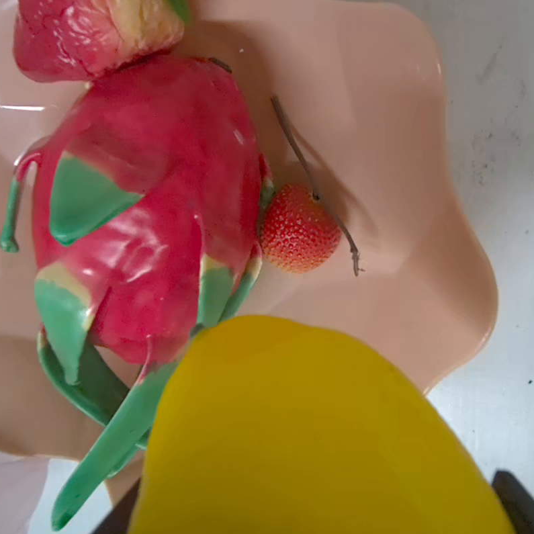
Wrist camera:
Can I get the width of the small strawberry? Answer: approx. 0.037 m
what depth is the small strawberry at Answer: approx. 0.205 m
